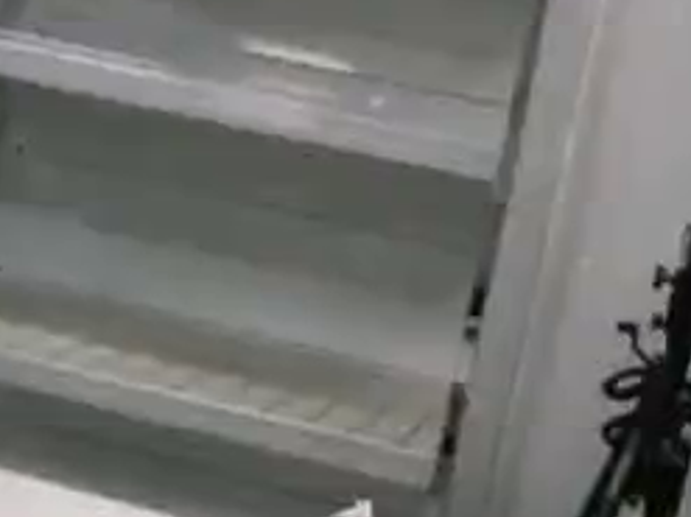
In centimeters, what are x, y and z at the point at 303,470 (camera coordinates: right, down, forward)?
(-6.2, 33.0, 146.6)

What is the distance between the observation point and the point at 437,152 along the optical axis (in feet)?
3.542

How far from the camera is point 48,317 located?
1458 millimetres

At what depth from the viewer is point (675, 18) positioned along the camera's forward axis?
1471 millimetres

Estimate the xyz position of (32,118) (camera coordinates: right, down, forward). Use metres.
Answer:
(-0.486, -0.218, 1.632)

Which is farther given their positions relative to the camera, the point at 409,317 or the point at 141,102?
the point at 409,317

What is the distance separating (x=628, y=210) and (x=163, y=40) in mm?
788

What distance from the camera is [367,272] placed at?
1.463 meters

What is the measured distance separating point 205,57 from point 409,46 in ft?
1.068

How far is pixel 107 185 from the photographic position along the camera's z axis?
1.594 m

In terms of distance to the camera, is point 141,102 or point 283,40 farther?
point 283,40

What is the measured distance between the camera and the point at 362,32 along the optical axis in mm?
1477

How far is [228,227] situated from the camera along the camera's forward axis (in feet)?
5.029

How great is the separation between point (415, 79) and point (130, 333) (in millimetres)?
564

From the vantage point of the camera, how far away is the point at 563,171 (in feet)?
4.865

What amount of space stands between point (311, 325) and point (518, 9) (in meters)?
0.578

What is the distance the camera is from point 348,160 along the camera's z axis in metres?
1.471

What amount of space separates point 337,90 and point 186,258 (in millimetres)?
358

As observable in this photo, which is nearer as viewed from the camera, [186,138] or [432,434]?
[432,434]

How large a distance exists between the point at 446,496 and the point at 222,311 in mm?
668

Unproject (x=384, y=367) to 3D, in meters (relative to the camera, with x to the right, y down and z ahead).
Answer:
(0.063, 0.168, 1.445)
